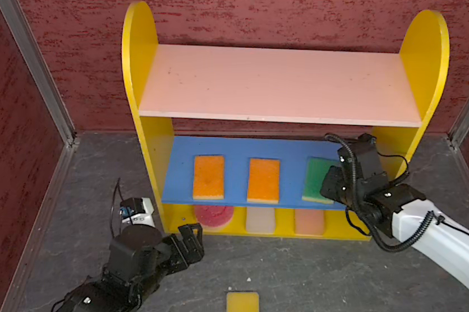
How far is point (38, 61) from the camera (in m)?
1.060
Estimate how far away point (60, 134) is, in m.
1.236
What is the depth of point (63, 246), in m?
0.990
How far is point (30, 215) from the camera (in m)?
1.079
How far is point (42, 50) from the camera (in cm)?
105.7
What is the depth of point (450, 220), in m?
0.568
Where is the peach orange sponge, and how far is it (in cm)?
(307, 222), 100.1 cm
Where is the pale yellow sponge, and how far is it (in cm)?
(242, 311), 87.9 cm
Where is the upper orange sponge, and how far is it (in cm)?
(208, 171), 93.9 cm
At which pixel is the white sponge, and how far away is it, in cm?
(260, 220), 99.6 cm
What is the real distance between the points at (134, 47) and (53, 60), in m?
0.562
